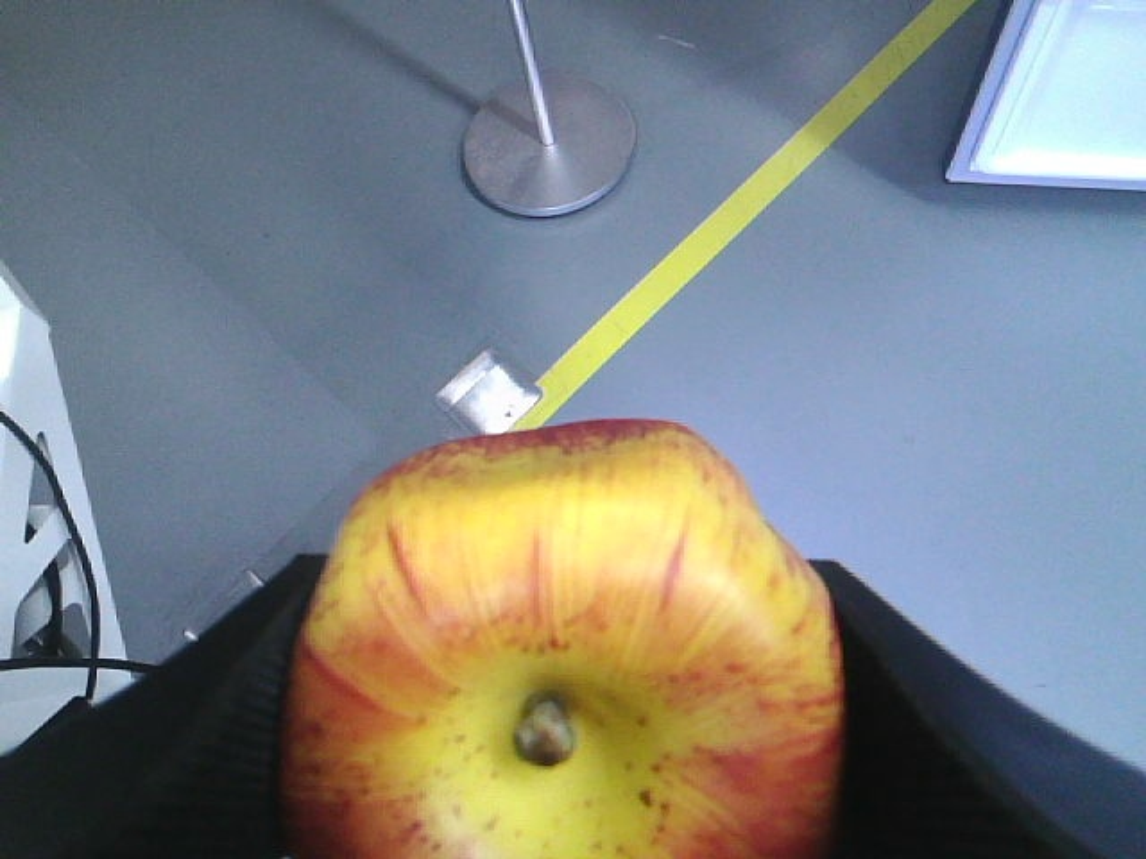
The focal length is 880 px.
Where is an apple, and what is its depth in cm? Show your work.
Pixel: (566, 654)
Opposite edges: (298, 639), (837, 639)
Size in the image = 837 - 298 = 539 px
Actual size ~ 6.1 cm
Depth = focal length * actual size / size in the image = 880 * 6.1 / 539 = 10.0 cm
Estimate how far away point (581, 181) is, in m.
1.379
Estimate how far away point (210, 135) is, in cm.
157.2
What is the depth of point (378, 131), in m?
1.520
